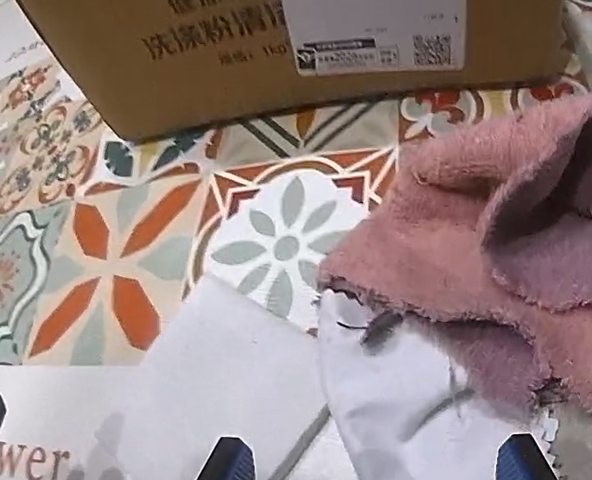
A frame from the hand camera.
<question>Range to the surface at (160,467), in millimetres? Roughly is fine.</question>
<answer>176 millimetres</answer>
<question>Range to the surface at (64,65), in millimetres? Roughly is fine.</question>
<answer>238 millimetres</answer>
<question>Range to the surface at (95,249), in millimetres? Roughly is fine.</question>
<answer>252 millimetres</answer>
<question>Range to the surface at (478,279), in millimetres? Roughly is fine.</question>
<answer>154 millimetres</answer>
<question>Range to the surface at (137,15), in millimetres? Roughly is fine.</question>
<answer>211 millimetres</answer>
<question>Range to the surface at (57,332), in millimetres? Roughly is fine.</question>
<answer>231 millimetres</answer>
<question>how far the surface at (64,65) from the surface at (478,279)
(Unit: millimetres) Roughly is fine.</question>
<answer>215 millimetres</answer>
